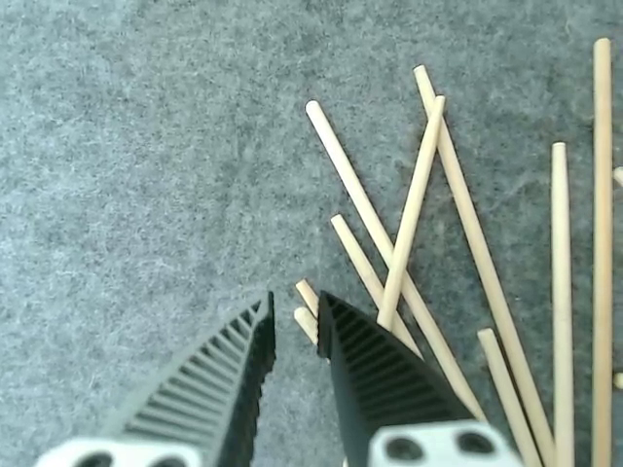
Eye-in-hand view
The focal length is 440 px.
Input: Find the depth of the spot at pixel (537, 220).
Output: 172 mm.
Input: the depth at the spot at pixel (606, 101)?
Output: 174 mm.
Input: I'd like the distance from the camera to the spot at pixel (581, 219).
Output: 171 mm.
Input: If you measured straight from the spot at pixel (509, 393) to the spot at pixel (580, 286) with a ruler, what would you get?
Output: 50 mm.
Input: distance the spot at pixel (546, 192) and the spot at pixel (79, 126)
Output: 189 mm.
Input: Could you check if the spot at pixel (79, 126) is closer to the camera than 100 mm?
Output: Nope.
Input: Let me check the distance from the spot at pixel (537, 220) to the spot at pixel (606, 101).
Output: 55 mm.
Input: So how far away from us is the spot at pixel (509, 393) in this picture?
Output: 161 mm.
